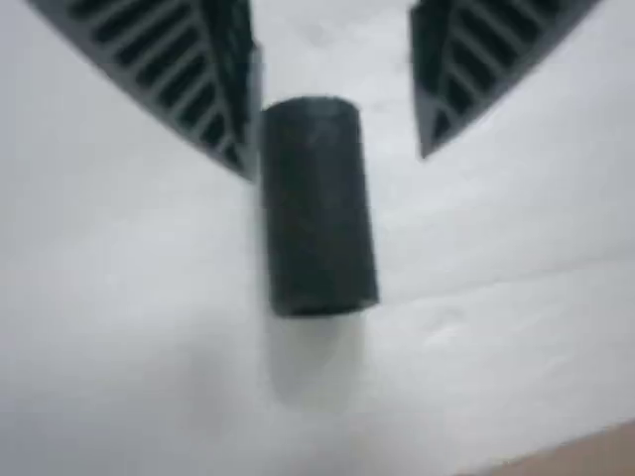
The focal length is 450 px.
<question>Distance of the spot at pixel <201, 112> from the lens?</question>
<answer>9.0 cm</answer>
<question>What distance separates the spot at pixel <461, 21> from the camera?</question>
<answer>7.1 cm</answer>
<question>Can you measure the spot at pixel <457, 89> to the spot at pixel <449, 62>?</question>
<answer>0.6 cm</answer>
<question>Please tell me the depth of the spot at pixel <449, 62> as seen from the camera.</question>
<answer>7.8 cm</answer>
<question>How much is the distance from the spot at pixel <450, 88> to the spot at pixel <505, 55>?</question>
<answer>1.3 cm</answer>
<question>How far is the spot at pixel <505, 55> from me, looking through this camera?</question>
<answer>7.1 cm</answer>
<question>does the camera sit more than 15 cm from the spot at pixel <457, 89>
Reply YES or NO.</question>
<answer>NO</answer>
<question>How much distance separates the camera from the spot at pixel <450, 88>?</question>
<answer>8.3 cm</answer>
